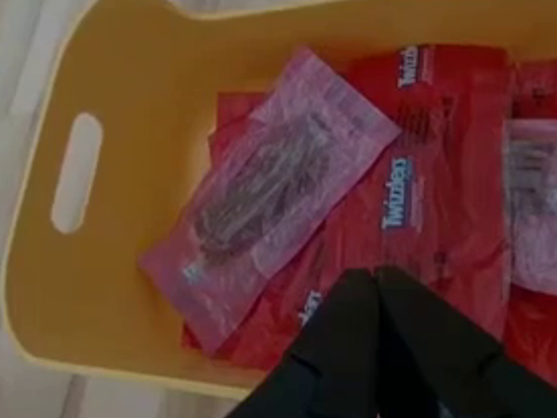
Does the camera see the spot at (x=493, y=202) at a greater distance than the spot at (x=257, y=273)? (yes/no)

No

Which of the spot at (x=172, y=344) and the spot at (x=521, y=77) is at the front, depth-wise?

The spot at (x=521, y=77)

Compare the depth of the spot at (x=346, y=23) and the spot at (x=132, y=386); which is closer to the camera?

The spot at (x=346, y=23)

